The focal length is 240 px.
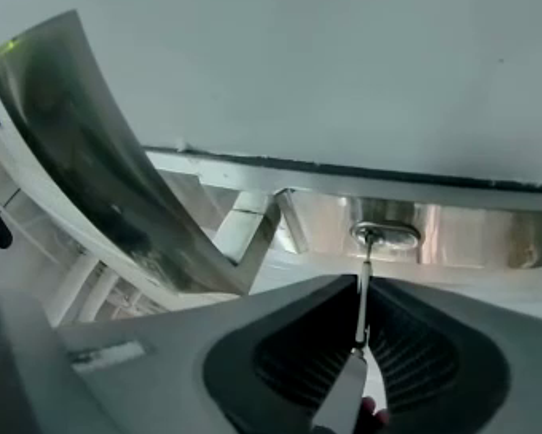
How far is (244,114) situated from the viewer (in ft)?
0.32

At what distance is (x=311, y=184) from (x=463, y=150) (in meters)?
0.07

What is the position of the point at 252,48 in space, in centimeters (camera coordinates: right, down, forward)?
(-1.0, -5.5, 7.2)

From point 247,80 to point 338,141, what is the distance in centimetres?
4.1

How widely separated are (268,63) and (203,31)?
0.03m

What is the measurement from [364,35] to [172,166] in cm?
13.3

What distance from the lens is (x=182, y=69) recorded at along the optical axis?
9.4 centimetres

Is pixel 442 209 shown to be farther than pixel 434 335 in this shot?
Yes

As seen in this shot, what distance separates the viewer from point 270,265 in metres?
0.22

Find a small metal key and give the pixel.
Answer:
(364, 286)

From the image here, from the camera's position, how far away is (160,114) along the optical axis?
12.1 cm

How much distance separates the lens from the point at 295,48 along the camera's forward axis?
6.5 cm

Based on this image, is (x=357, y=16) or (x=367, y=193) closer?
(x=357, y=16)

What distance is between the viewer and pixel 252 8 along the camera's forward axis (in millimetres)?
62

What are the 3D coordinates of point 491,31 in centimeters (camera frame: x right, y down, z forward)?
(5.4, -4.7, 3.2)

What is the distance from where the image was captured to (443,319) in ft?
0.20

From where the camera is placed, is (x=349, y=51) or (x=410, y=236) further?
(x=410, y=236)

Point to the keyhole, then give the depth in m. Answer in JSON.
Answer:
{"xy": [388, 238], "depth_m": 0.120}

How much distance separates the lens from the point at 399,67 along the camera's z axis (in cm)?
5.4
